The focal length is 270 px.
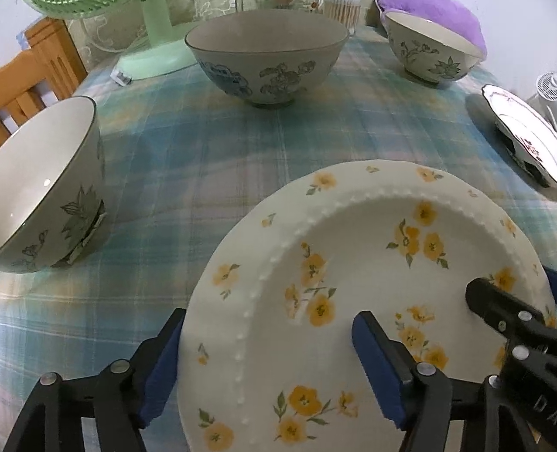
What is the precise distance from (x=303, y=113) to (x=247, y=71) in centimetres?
7.1

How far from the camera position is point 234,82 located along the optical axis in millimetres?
164

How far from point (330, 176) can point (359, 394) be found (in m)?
0.107

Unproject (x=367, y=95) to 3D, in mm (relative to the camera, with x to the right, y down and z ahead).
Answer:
(85, -127, 226)

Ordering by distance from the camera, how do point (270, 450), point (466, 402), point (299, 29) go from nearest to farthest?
point (466, 402) → point (270, 450) → point (299, 29)

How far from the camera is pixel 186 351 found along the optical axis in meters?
0.089

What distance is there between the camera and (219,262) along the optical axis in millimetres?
108

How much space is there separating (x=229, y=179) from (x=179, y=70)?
196 mm

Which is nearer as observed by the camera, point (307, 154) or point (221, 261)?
point (221, 261)

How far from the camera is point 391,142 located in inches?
7.54

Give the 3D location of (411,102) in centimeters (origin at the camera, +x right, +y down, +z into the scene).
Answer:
(13.4, -12.7, 22.6)

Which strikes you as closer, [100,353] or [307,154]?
[100,353]

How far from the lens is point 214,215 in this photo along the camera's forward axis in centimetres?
15.7

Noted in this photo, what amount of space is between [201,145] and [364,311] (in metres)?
0.159

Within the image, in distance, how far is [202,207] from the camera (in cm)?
16.0

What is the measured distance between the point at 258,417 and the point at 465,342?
0.377 feet

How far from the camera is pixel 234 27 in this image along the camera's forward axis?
0.631ft

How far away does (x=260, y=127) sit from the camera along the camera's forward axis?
198 mm

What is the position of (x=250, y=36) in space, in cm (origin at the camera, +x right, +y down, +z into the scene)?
(-2.4, -17.6, 20.1)

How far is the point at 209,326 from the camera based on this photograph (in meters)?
0.094

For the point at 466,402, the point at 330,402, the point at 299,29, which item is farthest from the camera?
the point at 299,29

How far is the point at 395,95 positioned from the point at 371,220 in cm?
18.3

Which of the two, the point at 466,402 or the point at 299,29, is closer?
the point at 466,402
